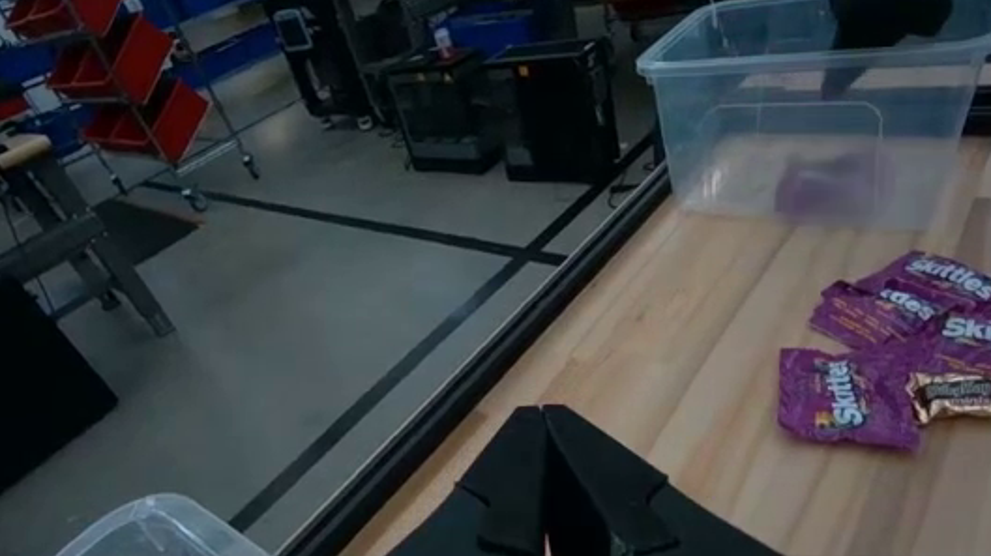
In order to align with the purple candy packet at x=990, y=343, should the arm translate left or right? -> Right
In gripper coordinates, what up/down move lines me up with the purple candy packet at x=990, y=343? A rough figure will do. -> Down: 8 cm
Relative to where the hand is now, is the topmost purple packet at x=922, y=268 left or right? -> Right
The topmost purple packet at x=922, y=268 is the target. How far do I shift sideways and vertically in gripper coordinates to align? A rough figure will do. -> Right: 30 cm, down: 5 cm
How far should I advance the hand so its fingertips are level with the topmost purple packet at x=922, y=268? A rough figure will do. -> About 32 cm
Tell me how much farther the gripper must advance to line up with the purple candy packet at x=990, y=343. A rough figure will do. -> About 24 cm
